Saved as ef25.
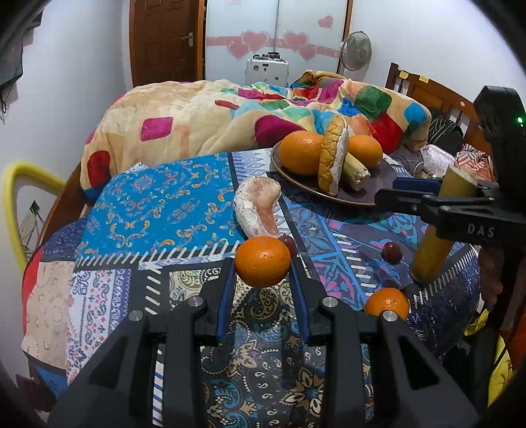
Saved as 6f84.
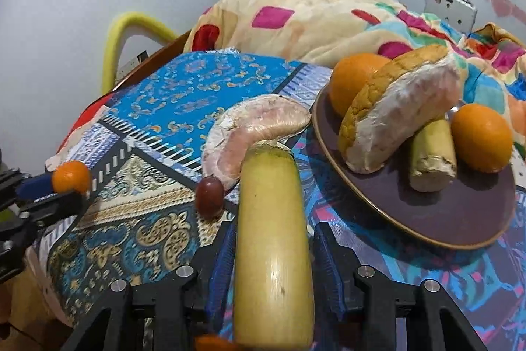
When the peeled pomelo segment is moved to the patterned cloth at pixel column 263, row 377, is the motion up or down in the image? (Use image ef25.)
down
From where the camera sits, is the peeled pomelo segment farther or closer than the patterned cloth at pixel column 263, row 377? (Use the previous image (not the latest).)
farther
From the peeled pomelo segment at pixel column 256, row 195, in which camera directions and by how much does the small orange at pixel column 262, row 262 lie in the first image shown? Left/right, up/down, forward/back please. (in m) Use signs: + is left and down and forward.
[-0.007, +0.044, -0.107]
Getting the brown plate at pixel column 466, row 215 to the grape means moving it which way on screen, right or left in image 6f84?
left
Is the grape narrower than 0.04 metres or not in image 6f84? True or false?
True.
